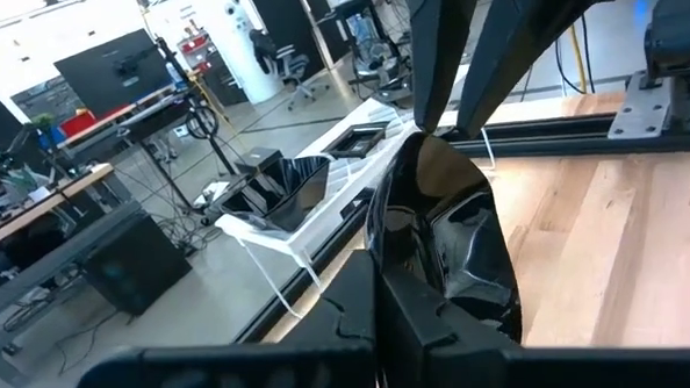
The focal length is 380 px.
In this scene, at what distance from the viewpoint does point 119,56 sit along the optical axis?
114.35 inches

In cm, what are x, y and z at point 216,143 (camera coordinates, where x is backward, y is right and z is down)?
(-333.4, -113.5, -44.6)

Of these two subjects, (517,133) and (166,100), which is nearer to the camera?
(517,133)

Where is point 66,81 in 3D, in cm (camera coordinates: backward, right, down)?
(-277.8, -206.5, -83.1)

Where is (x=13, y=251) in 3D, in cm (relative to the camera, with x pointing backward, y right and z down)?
(-234.4, -210.1, 36.4)

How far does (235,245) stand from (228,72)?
3411 millimetres

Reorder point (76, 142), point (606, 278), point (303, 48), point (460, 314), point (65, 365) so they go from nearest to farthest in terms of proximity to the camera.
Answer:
point (460, 314), point (606, 278), point (65, 365), point (76, 142), point (303, 48)

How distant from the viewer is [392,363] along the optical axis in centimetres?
8.3

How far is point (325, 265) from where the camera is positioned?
0.524 m

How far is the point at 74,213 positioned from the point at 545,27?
3174mm

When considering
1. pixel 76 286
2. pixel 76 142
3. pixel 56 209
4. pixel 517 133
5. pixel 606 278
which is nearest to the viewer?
pixel 606 278

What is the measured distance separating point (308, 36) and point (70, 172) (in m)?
3.246

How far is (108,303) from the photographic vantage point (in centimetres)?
276.6

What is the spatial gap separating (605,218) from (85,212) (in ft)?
10.235

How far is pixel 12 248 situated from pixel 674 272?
3143 mm

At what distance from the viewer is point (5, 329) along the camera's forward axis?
256.4cm

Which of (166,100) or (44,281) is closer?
(44,281)

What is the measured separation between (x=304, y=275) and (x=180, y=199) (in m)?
3.333

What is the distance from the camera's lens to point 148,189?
367.7 centimetres

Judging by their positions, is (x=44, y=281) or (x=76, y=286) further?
(x=76, y=286)

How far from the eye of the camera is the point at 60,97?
3831mm

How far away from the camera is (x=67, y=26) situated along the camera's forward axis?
413.7 centimetres

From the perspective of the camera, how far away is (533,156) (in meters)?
0.532
